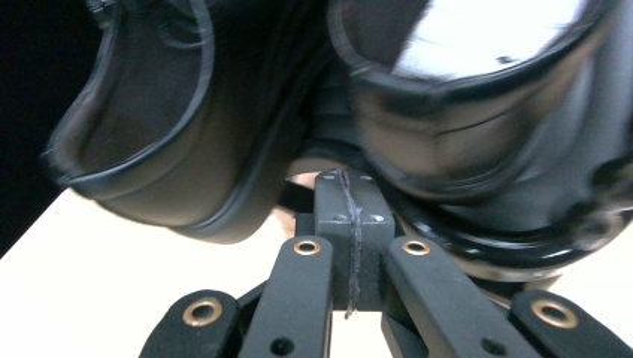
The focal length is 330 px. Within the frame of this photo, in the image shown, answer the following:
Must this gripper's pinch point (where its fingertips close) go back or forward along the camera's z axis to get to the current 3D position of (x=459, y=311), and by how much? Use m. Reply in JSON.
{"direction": "back", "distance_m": 0.057}

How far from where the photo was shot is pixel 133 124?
6.82 inches

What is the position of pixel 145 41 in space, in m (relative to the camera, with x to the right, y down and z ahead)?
(-0.091, -0.074, 0.172)

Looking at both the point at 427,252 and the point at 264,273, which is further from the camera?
the point at 264,273

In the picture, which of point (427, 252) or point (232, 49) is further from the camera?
point (232, 49)

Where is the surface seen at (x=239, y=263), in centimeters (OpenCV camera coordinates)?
(-7.1, 8.0, 30.5)

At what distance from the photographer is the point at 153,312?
12.11 inches

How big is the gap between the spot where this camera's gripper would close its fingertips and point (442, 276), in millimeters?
52

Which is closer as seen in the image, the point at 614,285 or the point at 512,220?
the point at 512,220

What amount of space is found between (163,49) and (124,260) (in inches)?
10.58

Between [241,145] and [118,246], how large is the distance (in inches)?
11.48

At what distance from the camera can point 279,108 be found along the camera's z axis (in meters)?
0.178

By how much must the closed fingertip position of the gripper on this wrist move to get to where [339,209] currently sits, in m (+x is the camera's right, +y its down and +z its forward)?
(-0.002, 0.002, -0.021)

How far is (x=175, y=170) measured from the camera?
0.467ft

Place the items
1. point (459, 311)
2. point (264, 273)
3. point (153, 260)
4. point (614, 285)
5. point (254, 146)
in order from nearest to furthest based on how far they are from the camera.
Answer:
point (459, 311), point (254, 146), point (614, 285), point (264, 273), point (153, 260)

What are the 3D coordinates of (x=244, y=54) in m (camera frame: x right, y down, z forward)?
(-0.032, -0.055, 0.143)

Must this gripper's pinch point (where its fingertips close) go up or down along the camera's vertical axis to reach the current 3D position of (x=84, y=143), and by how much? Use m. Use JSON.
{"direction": "up", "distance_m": 0.022}

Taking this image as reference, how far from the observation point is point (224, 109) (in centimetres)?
14.5

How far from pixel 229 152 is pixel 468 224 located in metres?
0.118

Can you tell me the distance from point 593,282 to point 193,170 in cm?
25.7

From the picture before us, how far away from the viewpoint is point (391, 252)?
7.4 centimetres

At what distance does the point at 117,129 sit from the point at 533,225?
0.205 m

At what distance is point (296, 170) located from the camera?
0.676 feet

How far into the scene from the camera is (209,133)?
14.4cm

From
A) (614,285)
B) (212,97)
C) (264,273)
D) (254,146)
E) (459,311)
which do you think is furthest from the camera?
(264,273)

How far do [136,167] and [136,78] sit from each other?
0.073 meters

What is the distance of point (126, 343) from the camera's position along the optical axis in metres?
0.299
